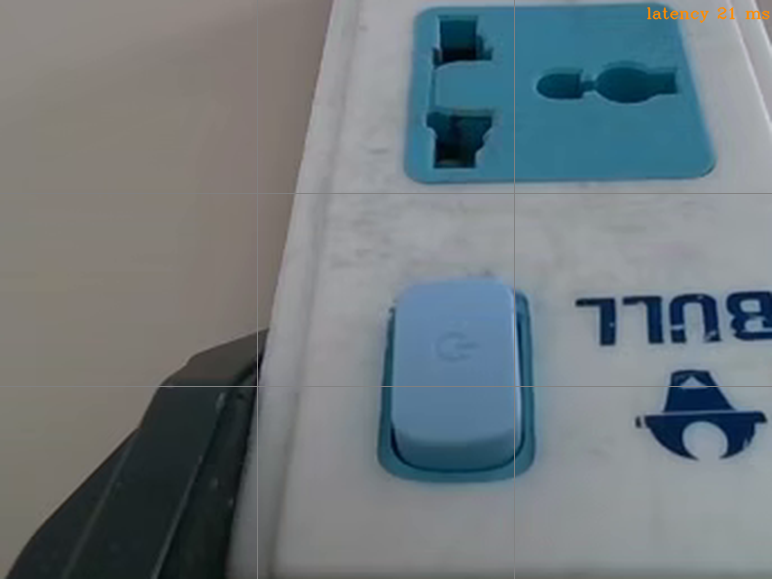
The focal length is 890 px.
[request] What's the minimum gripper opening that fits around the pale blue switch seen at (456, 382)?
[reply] 11 millimeters
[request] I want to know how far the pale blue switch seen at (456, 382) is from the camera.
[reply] 71 millimeters
